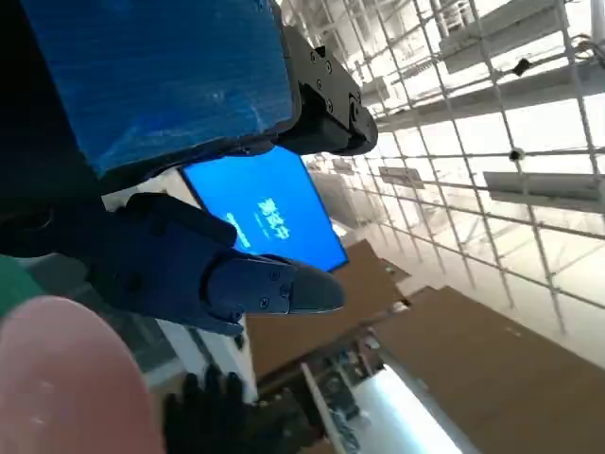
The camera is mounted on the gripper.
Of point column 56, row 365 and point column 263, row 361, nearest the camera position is point column 56, row 365.
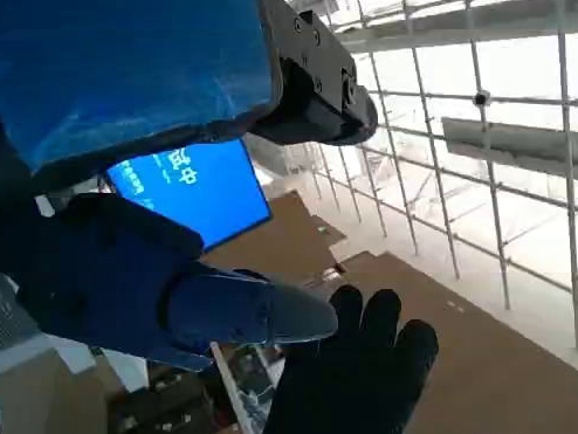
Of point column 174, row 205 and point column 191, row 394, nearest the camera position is point column 174, row 205.
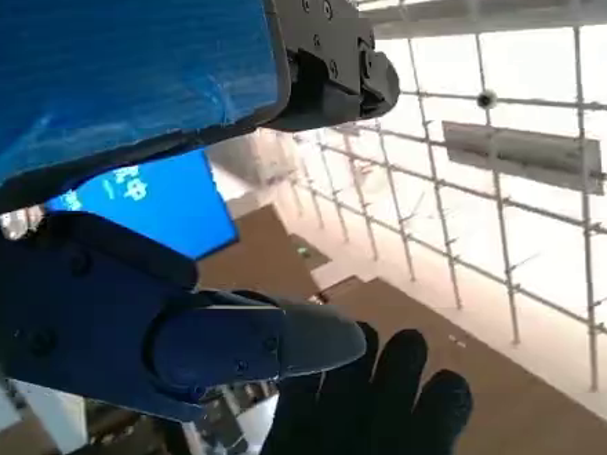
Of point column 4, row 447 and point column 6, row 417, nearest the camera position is point column 6, row 417.
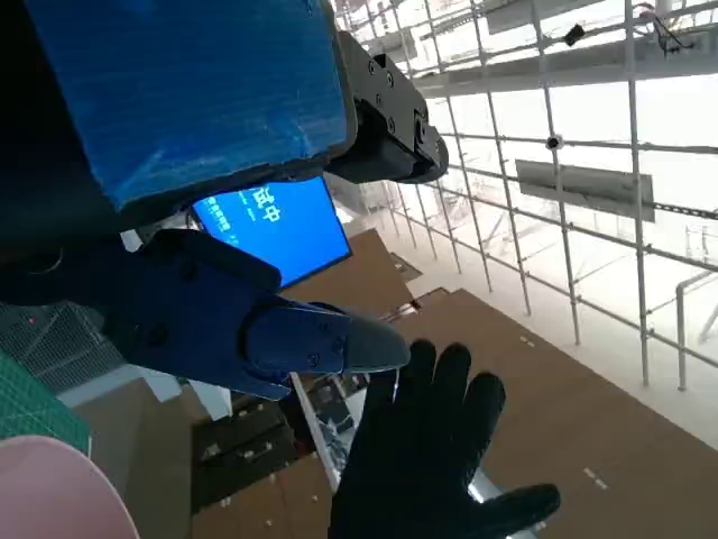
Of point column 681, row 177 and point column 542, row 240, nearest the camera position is point column 681, row 177.
